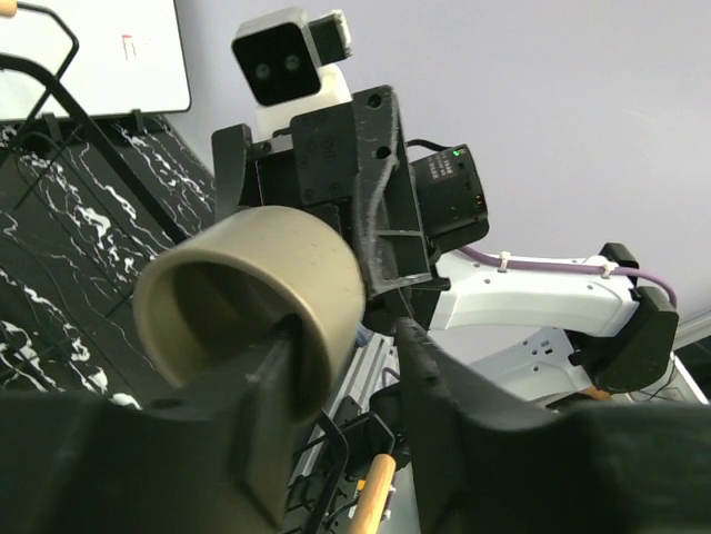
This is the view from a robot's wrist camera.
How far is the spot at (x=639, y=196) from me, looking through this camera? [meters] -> The camera is 0.676 meters from the spot at (x=639, y=196).
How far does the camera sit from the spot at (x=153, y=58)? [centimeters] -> 64.9 centimeters or so.
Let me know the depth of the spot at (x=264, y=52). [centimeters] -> Depth: 23.5 centimeters.
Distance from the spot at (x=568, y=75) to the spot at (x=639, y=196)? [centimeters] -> About 22.1 centimeters, straight-line.
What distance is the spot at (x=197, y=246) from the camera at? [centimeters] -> Around 12.3 centimeters.
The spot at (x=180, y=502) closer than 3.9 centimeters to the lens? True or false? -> false
